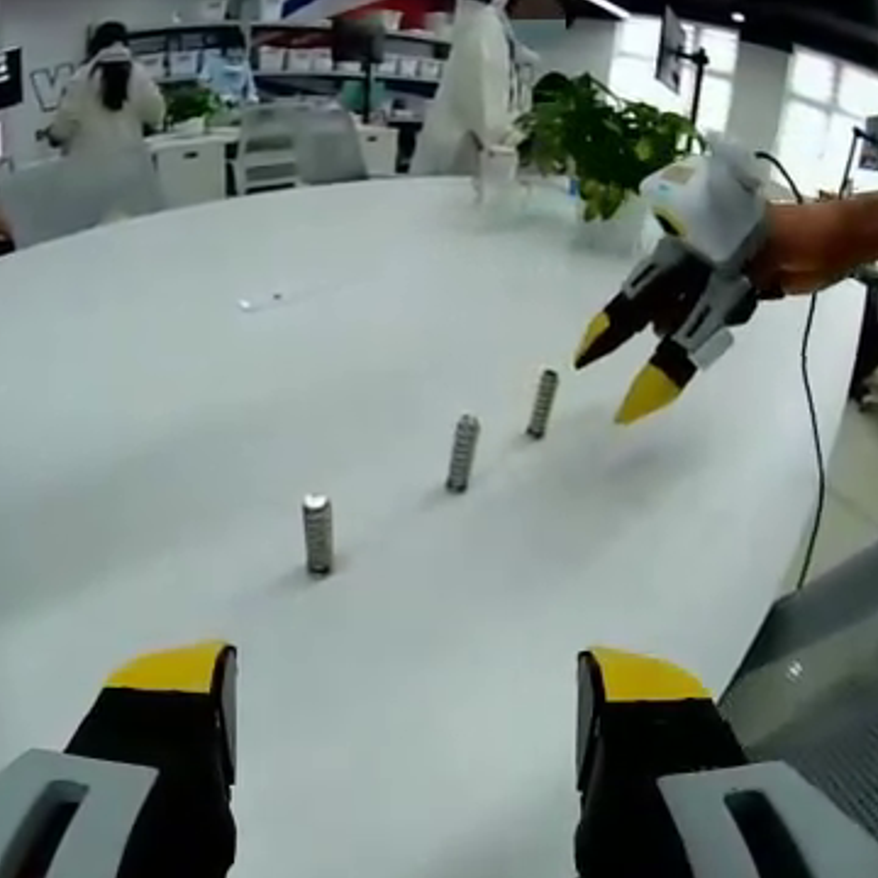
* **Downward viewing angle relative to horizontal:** 38°
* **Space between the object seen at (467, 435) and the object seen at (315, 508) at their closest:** 3.9 inches
